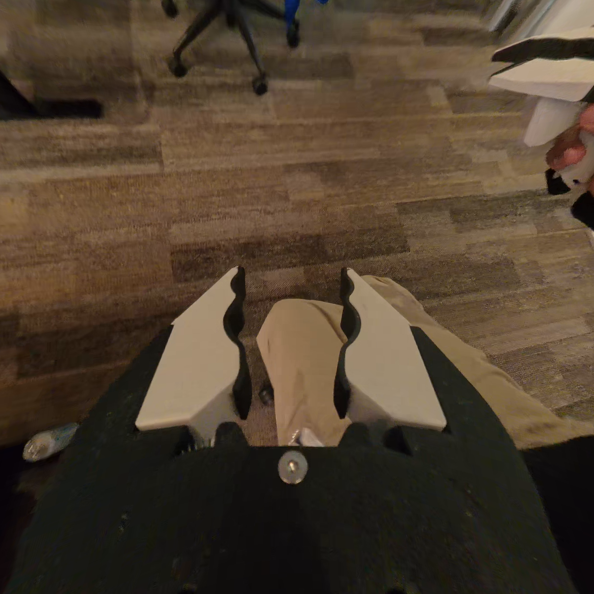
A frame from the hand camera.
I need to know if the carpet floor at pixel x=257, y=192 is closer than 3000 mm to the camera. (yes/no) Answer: yes
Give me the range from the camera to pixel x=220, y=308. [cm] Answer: 10.1 cm
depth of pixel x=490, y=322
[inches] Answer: 42.5 in
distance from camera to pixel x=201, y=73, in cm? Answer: 120.7 cm
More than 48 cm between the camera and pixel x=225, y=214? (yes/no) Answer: yes
